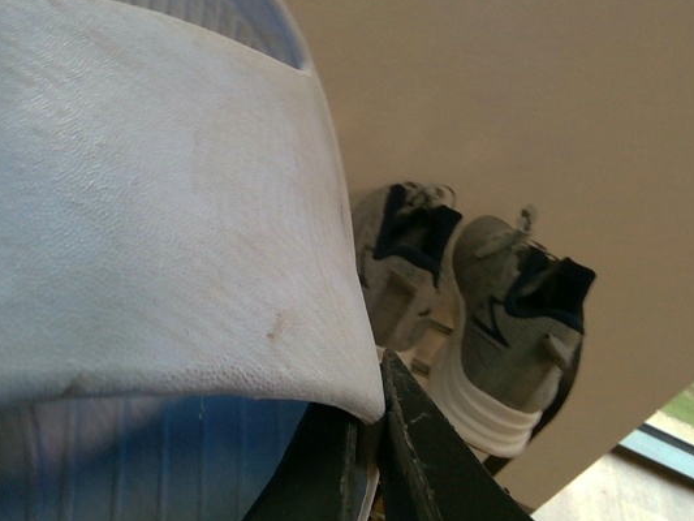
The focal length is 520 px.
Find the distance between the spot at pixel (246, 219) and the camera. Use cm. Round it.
7 cm.
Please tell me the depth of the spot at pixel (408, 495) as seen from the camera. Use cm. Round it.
7 cm.
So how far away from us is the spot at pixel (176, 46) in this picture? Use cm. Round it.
8 cm.
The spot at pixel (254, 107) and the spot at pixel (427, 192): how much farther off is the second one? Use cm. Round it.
35 cm.
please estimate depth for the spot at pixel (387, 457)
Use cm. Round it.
8 cm.
